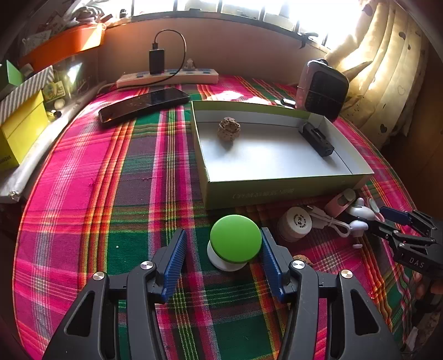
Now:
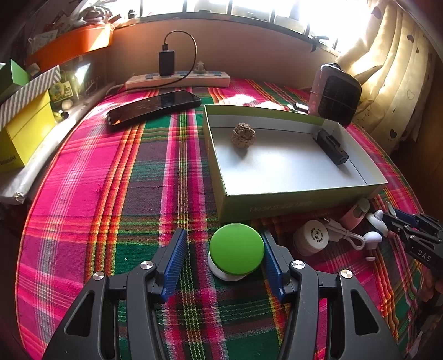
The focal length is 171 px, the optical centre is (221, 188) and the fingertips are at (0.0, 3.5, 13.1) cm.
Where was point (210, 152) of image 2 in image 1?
[196, 145]
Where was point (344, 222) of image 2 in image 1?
[328, 209]
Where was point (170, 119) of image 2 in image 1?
[160, 115]
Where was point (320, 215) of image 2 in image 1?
[304, 203]
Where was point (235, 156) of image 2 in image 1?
[220, 149]
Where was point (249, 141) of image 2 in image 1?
[234, 134]
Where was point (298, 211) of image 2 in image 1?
[282, 199]
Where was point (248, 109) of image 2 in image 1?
[235, 104]
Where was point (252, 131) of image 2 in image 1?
[237, 124]
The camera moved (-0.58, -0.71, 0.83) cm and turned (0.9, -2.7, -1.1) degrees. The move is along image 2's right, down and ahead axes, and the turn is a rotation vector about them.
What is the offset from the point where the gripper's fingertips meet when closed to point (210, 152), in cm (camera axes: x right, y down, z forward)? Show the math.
Same point in image 1: (196, 145)
Lens distortion: small
Without the rotation = (196, 145) rotated by (-0.9, 2.7, 1.1) degrees = (205, 148)
Shift in x = 205 - 210 = -5 px, too small to triangulate
Depth ~ 15.7 cm
Right of the camera = (x - centre x) * depth / focal length = (210 - 221) * 15.7 / 171 = -1.0 cm
Down from the camera = (y - centre y) * depth / focal length = (152 - 188) * 15.7 / 171 = -3.3 cm
Offset = (right, down, depth) - fingertips = (-1.0, -3.3, 15.7) - (0.0, 3.5, 13.1) = (-1.0, -6.8, 2.6) cm
Between the fingers? no
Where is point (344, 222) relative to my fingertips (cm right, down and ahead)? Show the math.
Same point in image 1: (328, 209)
Lens distortion: too large to triangulate
Depth ~ 13.7 cm
Right of the camera ~ 12.5 cm
Down from the camera ~ 3.4 cm
Offset = (right, down, depth) - fingertips = (12.5, 3.4, 13.7) - (0.0, 3.5, 13.1) = (12.5, -0.1, 0.6) cm
Between the fingers? no
